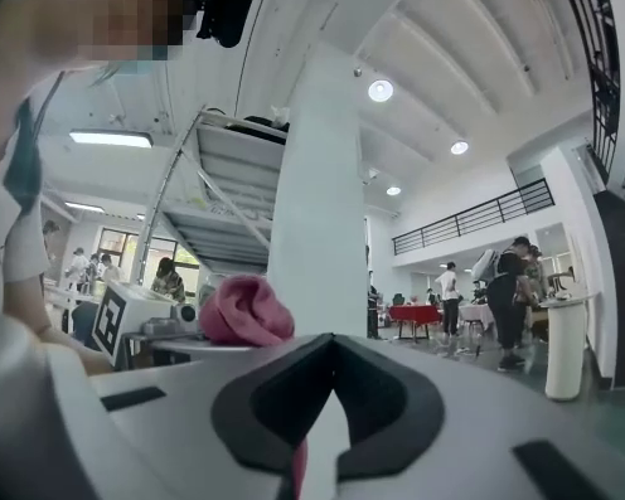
depth diff the white column at (318, 214) - the pink cloth at (246, 311) = 391 millimeters
pixel (177, 226) ↔ the pink cloth at (246, 311) distance = 920 millimeters
pixel (177, 226) vs pixel (242, 222) farther = Pixel (177, 226)
est. distance pixel (343, 358) to the white column at (318, 214) = 448 millimeters
